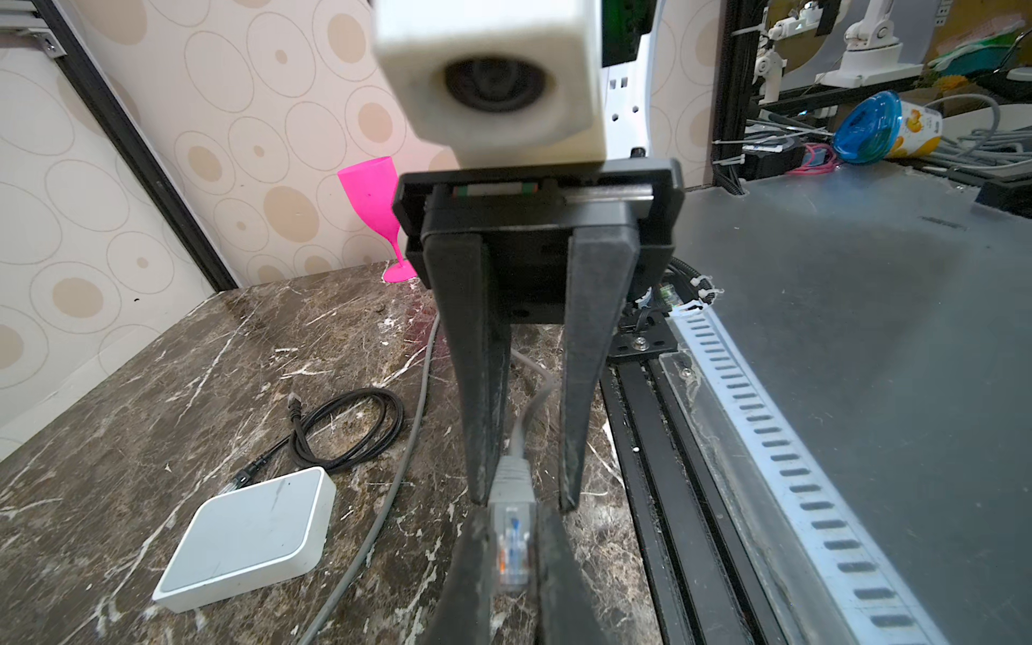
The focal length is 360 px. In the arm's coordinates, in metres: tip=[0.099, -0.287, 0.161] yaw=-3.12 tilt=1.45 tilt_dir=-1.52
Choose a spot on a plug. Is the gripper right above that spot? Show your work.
Plug: pixel (512, 550)
Going straight down, the gripper lands at: (507, 530)
Error right in the picture ≈ 0.003 m
Error up in the picture ≈ -0.008 m
Picture right, in the arm's axes = (cos(yaw), sin(yaw)) = (cos(-3.12), sin(-3.12)) = (-1.000, -0.022)
Picture up, in the arm's axes = (-sin(yaw), cos(yaw)) = (0.022, -1.000)
Move = error right * picture right + error up * picture up = 0.003 * (-1.000, -0.022) + (-0.008) * (0.022, -1.000) = (-0.003, 0.008) m
Target = tip + move = (0.099, -0.287) + (-0.003, 0.008) = (0.096, -0.279) m
Distance to move = sqrt((-0.003)^2 + 0.008^2) = 0.009 m
Lined up (within 0.02 m)? 0.009 < 0.02, so yes
